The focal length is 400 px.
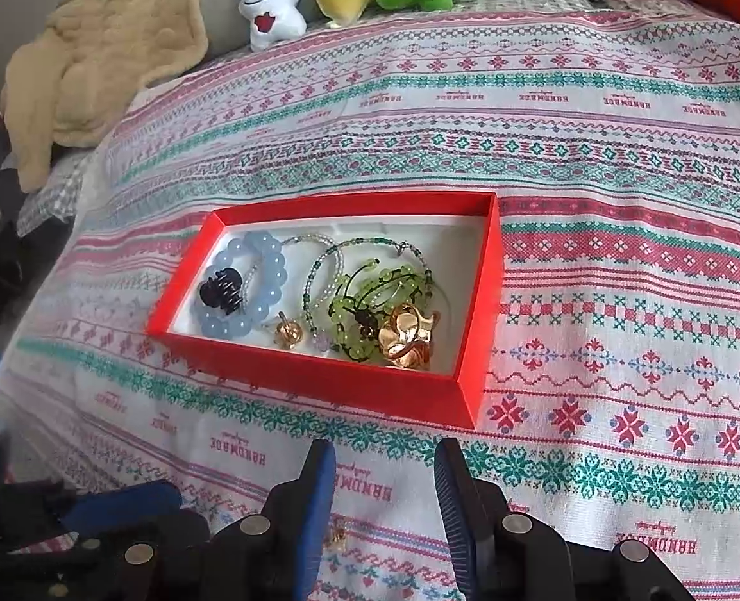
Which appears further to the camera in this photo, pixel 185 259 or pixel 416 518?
pixel 185 259

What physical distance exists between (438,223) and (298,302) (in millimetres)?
78

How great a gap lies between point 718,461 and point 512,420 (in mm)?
102

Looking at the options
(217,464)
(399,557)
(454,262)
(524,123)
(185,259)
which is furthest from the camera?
(524,123)

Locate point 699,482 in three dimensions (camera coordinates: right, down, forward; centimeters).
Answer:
(14.0, 7.2, 11.0)

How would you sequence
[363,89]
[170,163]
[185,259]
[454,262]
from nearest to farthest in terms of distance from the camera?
[454,262]
[185,259]
[363,89]
[170,163]

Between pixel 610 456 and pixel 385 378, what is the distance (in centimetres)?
10.0

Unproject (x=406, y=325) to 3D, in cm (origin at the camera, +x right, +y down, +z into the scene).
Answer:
(1.5, 1.0, 15.9)

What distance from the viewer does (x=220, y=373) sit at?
0.720 feet

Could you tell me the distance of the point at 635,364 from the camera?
0.149 m

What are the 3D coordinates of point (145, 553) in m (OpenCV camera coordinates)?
(-0.048, 0.050, 0.059)

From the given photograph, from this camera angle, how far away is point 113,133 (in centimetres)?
57.6

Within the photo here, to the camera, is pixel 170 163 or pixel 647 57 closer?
pixel 647 57

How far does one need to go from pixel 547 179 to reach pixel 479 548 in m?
0.222

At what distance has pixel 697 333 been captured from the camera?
14.3 centimetres

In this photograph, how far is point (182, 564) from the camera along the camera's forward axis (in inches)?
2.38

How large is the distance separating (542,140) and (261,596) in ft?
0.976

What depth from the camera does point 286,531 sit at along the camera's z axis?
0.073 m

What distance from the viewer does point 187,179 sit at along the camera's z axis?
14.06 inches

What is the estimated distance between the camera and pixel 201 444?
0.667 ft

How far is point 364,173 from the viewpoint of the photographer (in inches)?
10.54

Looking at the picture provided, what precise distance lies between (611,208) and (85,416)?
397 mm

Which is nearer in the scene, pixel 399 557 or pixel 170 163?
pixel 399 557
